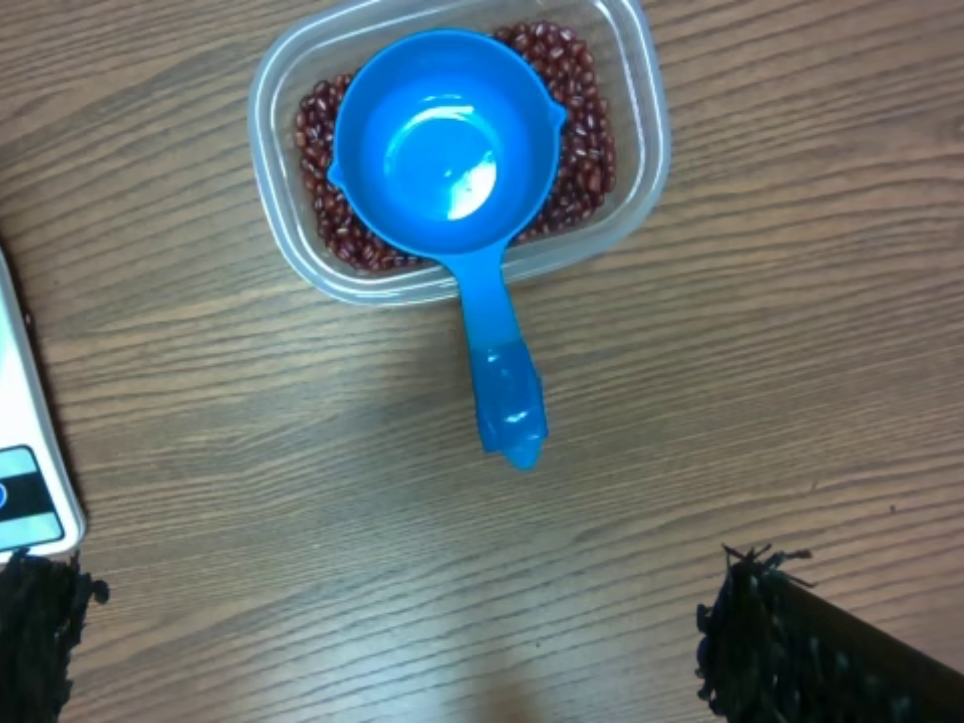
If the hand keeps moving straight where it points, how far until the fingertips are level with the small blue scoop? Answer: Estimated 9.4 in.
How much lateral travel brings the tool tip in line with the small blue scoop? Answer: My estimate is 0.8 in right.
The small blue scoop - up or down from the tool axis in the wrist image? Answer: Head up to aim at the small blue scoop.
